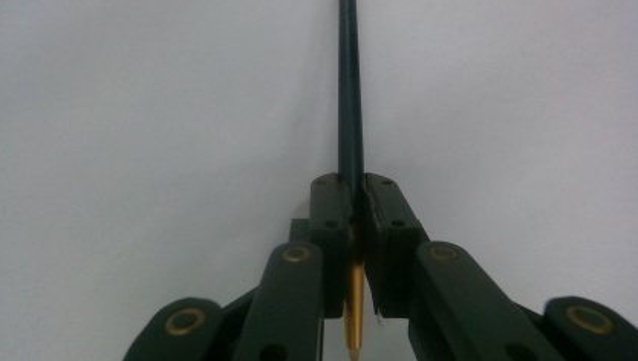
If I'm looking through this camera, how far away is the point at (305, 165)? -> 12.6 cm
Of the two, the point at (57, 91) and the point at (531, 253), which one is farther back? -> the point at (531, 253)
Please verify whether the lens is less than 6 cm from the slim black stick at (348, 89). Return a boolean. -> false
